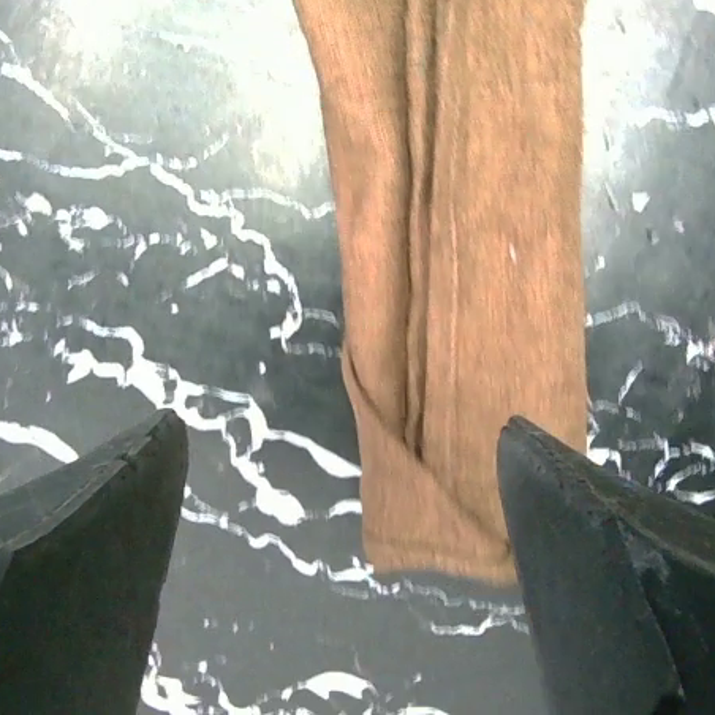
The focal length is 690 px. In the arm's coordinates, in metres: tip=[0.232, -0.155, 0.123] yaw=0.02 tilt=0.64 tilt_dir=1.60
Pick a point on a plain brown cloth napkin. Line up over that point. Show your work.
Plain brown cloth napkin: at (443, 34)
Going straight down, the gripper lands at: (344, 333)
Offset right in the image ~ 0.032 m
Offset up in the image ~ 0.096 m
Image right, in the arm's axes = (cos(yaw), sin(yaw)) = (cos(0.02), sin(0.02)) = (1.000, 0.020)
Image up, in the arm's axes = (-sin(yaw), cos(yaw)) = (-0.020, 1.000)
Move = offset right * image right + offset up * image up = 0.032 * (1.000, 0.020) + 0.096 * (-0.020, 1.000) = (0.030, 0.097) m
Goal = tip + move = (0.232, -0.155) + (0.030, 0.097) = (0.262, -0.058) m
Length of the move = sqrt(0.030**2 + 0.097**2) = 0.102 m
Lined up before the move (within 0.02 m)? 0.102 >= 0.02, so no
